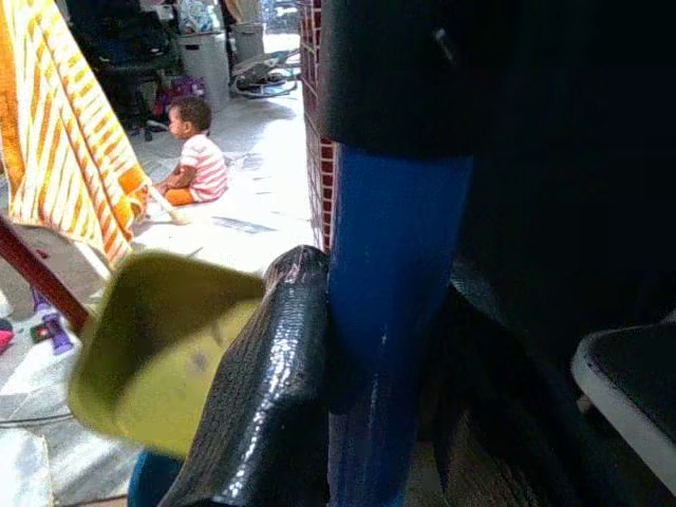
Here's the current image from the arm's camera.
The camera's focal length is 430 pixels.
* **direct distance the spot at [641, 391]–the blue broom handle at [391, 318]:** 0.58 m.
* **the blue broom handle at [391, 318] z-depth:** 0.07 m.
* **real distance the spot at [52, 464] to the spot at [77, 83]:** 0.97 m.
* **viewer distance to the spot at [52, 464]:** 0.89 m.
